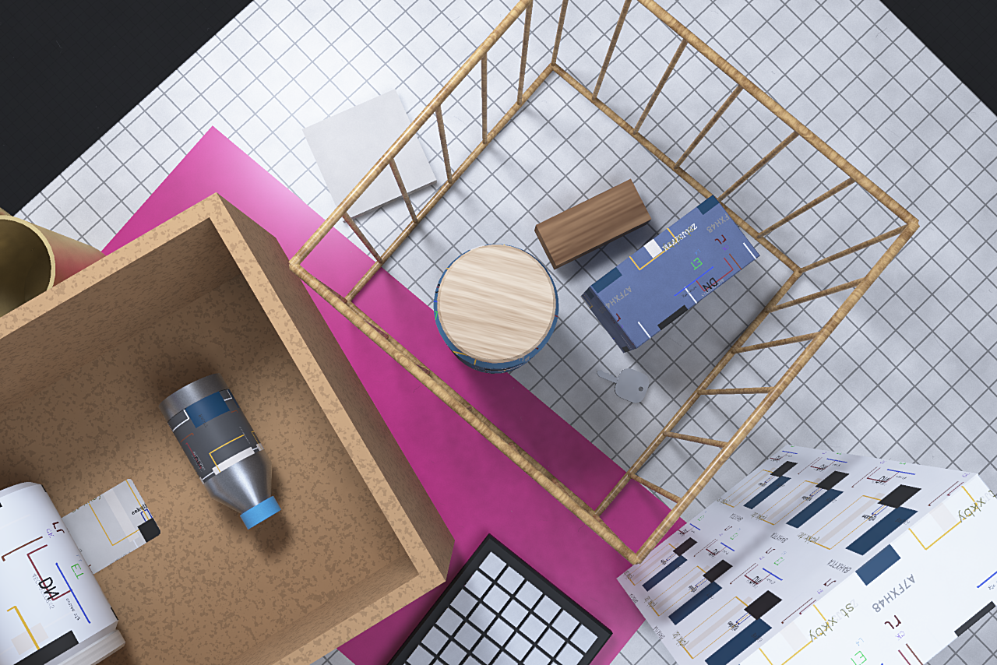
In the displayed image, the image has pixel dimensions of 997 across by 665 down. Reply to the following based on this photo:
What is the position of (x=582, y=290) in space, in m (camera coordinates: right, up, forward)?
(0.072, 0.036, 0.772)

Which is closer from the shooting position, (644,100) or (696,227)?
(696,227)

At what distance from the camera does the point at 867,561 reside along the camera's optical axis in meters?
0.462

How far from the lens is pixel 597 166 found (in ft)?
2.560

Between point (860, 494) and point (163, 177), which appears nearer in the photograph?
point (860, 494)

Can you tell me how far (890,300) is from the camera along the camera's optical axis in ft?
2.542

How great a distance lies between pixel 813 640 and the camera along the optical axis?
0.458 metres

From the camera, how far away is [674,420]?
29.79 inches

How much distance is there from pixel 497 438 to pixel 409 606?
272 millimetres

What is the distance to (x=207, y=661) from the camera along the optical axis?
2.433ft

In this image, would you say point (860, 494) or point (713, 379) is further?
point (713, 379)

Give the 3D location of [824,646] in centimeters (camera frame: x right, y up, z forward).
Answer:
(16.6, -16.1, 45.8)

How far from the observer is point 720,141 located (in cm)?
78.3

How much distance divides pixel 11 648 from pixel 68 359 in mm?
219

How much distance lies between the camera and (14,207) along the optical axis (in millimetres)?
1377

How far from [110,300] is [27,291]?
0.168m

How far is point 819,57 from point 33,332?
26.45 inches
